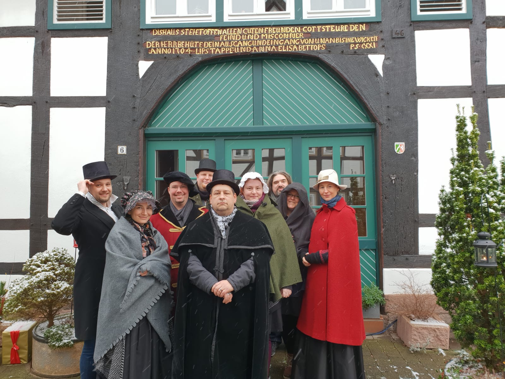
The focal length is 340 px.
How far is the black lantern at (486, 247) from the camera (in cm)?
264.1
